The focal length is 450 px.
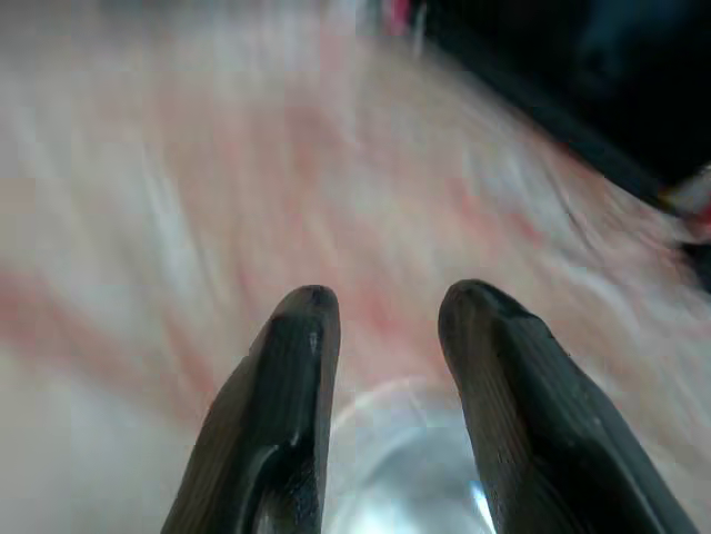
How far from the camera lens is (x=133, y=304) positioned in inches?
8.74

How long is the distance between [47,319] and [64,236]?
5.0 centimetres

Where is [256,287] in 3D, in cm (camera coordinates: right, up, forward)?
(-6.0, -1.0, 26.2)

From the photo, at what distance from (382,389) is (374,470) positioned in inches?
1.73

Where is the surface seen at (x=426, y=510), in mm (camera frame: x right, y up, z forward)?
(32, -114, 213)

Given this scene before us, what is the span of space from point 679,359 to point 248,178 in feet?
1.479

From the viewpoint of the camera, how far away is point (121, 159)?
10.96 inches

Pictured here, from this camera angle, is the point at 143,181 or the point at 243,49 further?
the point at 243,49

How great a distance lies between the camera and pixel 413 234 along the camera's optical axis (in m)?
0.370

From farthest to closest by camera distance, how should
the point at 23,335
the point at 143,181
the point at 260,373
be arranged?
the point at 143,181, the point at 23,335, the point at 260,373

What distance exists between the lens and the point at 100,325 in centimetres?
20.8

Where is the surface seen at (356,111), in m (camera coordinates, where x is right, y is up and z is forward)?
(-0.003, 0.164, 0.464)

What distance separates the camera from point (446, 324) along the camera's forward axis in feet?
0.346

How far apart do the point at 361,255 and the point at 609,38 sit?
3.035 feet

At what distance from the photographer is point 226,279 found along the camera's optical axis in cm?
25.6

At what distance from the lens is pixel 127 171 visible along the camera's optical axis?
0.899 feet

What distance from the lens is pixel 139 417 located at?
0.191 m

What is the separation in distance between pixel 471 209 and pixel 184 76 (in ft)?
0.930

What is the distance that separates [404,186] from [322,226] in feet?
0.394

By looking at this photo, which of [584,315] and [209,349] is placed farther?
[584,315]

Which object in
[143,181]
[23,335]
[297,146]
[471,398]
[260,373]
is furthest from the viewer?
[297,146]

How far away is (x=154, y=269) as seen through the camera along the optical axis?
240mm

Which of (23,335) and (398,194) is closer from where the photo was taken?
(23,335)
